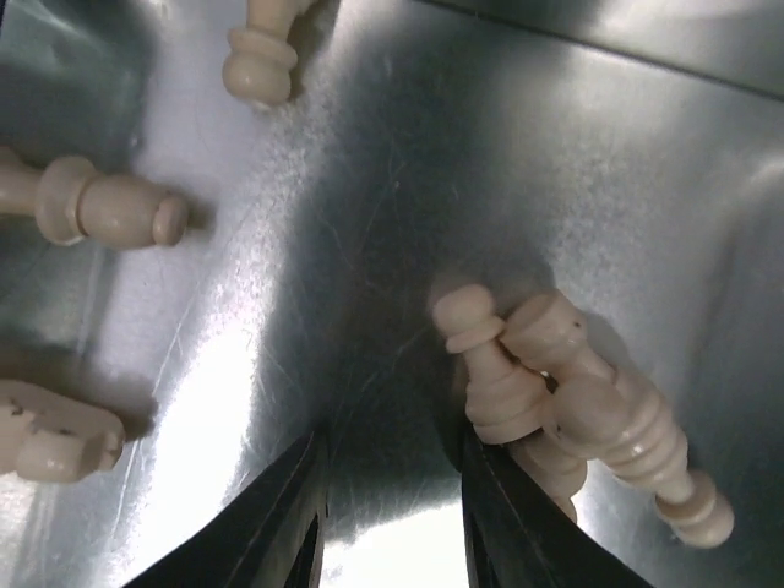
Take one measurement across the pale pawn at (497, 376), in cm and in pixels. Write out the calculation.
Physical size ≈ 2.9 cm
Edge pixels: (466, 287), (519, 437)
Size in pixels = √((519 - 466)² + (437 - 287)²) = 159 px
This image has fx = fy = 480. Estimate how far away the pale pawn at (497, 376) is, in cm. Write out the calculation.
Distance from the camera = focal length × physical size / size in pixels = 480 × 2.9 / 159 = 8.8 cm
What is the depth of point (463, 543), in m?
0.101
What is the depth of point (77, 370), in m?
0.095
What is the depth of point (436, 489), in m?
0.100
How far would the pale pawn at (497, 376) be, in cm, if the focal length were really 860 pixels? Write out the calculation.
Distance from the camera = focal length × physical size / size in pixels = 860 × 2.9 / 159 = 15.7 cm
